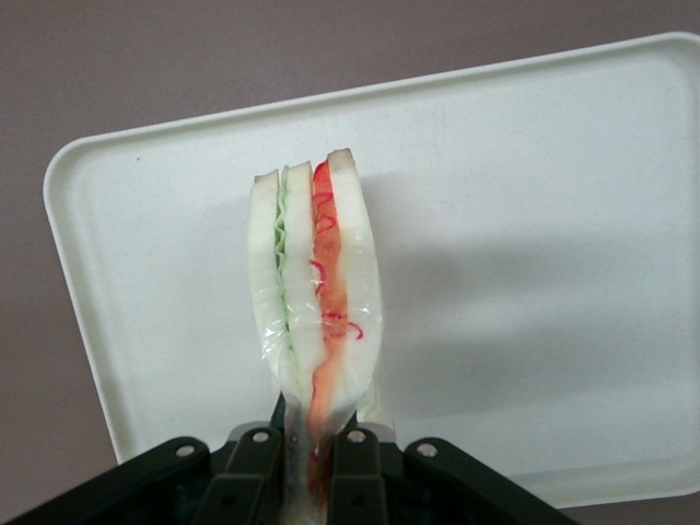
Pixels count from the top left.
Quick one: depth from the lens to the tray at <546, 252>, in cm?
About 25 cm from the camera.
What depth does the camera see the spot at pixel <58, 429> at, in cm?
The depth is 28 cm.
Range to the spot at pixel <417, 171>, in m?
0.24 m or so.
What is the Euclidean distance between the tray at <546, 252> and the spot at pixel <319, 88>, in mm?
About 160 mm.
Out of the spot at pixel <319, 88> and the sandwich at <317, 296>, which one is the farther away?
It's the spot at pixel <319, 88>.
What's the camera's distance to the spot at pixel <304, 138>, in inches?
9 in or so.
